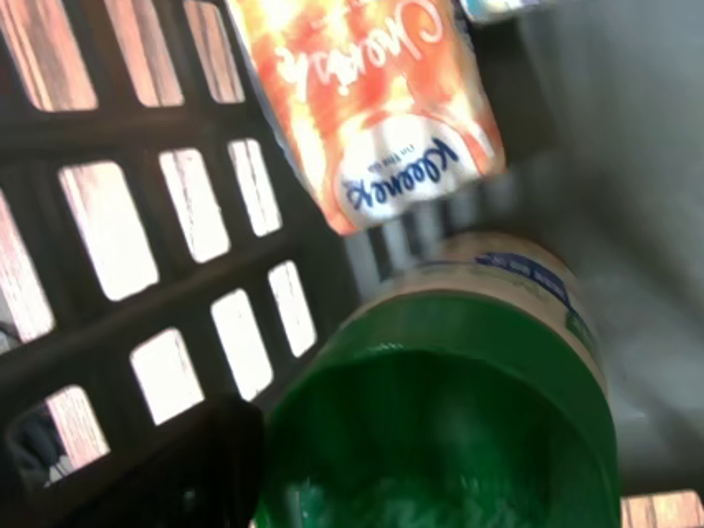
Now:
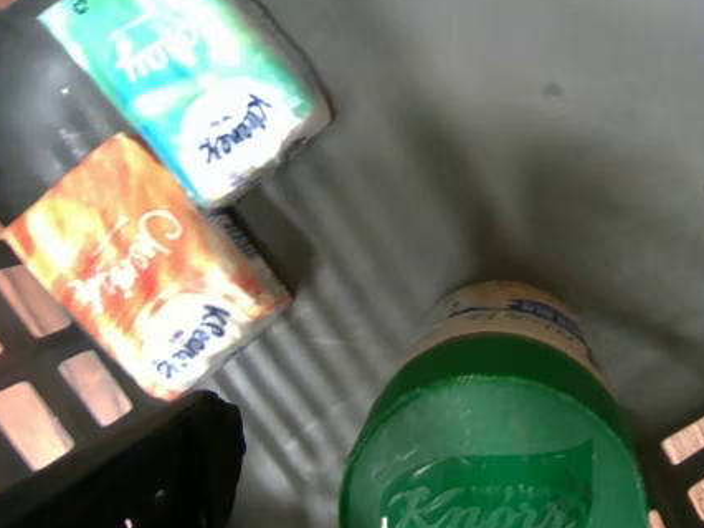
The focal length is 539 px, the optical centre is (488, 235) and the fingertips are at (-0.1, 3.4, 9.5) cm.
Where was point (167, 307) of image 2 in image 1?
[388, 123]
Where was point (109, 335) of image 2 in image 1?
[302, 132]
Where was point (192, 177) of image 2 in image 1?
out of view
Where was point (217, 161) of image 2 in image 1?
out of view
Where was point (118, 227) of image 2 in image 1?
[363, 1]
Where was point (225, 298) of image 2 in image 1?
[463, 139]
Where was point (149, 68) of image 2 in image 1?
out of view
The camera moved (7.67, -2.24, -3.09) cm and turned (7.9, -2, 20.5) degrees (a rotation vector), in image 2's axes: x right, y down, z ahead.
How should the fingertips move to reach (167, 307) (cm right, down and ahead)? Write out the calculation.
Same point in image 1: (388, 123)
Lens distortion: small
Corrected for the turn = (388, 123) rotated by (-7.9, 2, -20.5) degrees = (389, 235)
Disparity in x = 389 − 167 = 222 px
Pixels from centre = 389 − 488 = -99 px
Depth = (focal length × move right − pixels from centre × move ahead) ÷ disparity = (539 × 7.67 − (-99) × (-3.09)) ÷ 222 = (4134.13 − 305.91) ÷ 222 = 3828.22 ÷ 222 = 17.2 cm
Right of the camera ≈ -10.4 cm
Down from the camera ≈ 2.3 cm
Offset = (right, down, depth) − fingertips = (-10.4, 2.3, 17.2) − (-0.1, 3.4, 9.5) = (-10.3, -1.1, 7.7) cm
Between the fingers? no
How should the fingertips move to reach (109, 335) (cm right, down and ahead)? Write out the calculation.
Same point in image 1: (302, 132)
Lens distortion: small
Corrected for the turn = (302, 132) rotated by (-7.9, 2, -20.5) degrees = (313, 273)
Disparity in x = 313 − 109 = 204 px
Pixels from centre = 313 − 488 = -175 px
Depth = (focal length × move right − pixels from centre × move ahead) ÷ disparity = (539 × 7.67 − (-175) × (-3.09)) ÷ 204 = (4134.13 − 540.75) ÷ 204 = 3593.38 ÷ 204 = 17.6 cm
Right of the camera = (x − centre x) × depth ÷ focal length = (109 − 488) × 17.6 ÷ 539 = -12.4 cm
Down from the camera = (y − centre y) × depth ÷ focal length = (335 − 235) × 17.6 ÷ 539 = 3.3 cm
Offset = (right, down, depth) − fingertips = (-12.4, 3.3, 17.6) − (-0.1, 3.4, 9.5) = (-12.3, -0.1, 8.1) cm
Between the fingers? no
